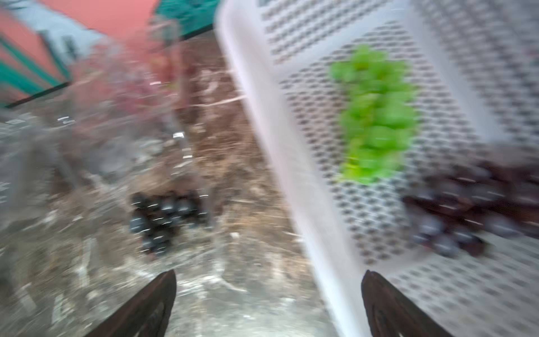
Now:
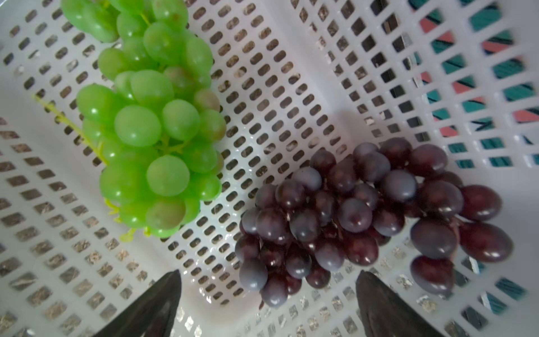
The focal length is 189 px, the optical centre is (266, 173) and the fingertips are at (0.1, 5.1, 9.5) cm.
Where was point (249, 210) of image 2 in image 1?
[412, 192]
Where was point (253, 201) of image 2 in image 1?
[412, 189]
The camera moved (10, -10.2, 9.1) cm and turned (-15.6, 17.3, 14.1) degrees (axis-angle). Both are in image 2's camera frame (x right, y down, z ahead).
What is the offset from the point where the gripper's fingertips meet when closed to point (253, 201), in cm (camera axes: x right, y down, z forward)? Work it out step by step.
Same point in image 1: (412, 189)
Lens distortion: small
With the camera's turn undone = (412, 189) rotated by (15.6, -17.3, -14.1) degrees = (333, 113)
Shift in y = 113 - 201 = -88 px
Pixels from centre = 113 - 173 = -60 px
Depth = (focal length * move down - pixels from centre * move ahead) / shift = (189 * (-10.2) - (-60) * 9.1) / (-88) = (-1927.8 - (-546)) / (-88) = -1381.8 / (-88) = 15.7 cm
Right of the camera = (x - centre x) * depth / focal length = (253 - 266) * 15.7 / 189 = -1.1 cm
Down from the camera = (y - centre y) * depth / focal length = (201 - 173) * 15.7 / 189 = 2.3 cm
Offset = (right, down, depth) - fingertips = (-1.1, 2.3, 15.7) - (0.1, 5.1, 9.5) = (-1.2, -2.8, 6.2) cm
Would the fingertips close on that exact spot? no
